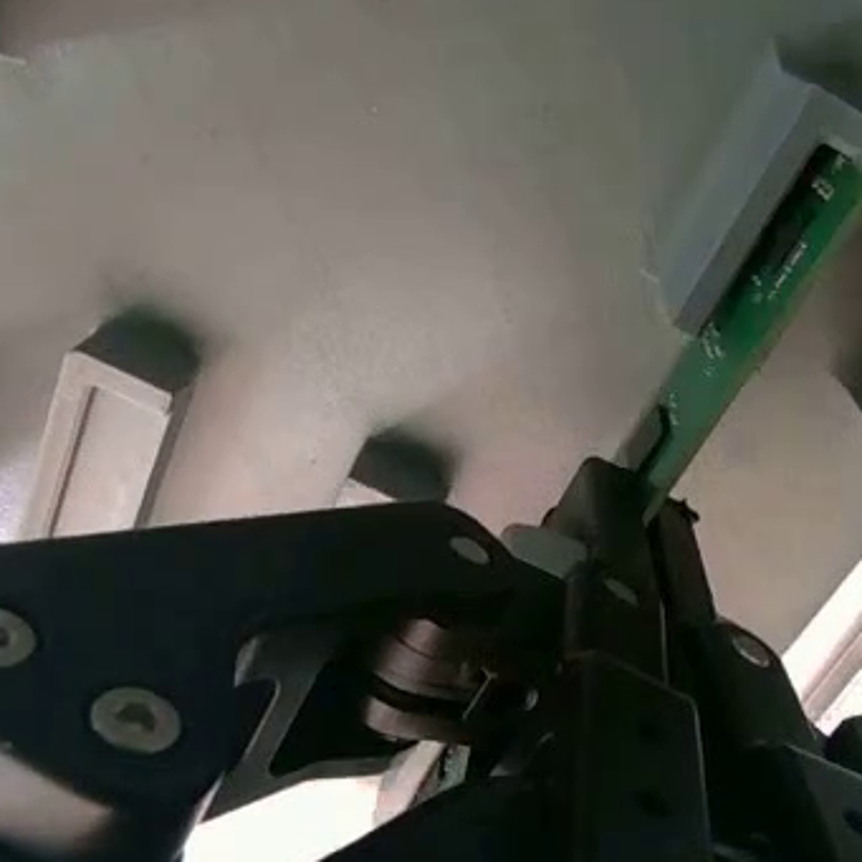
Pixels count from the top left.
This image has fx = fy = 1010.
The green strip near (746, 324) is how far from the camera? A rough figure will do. Around 14 cm.
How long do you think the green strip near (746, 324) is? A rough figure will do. Around 5 cm, longest side.
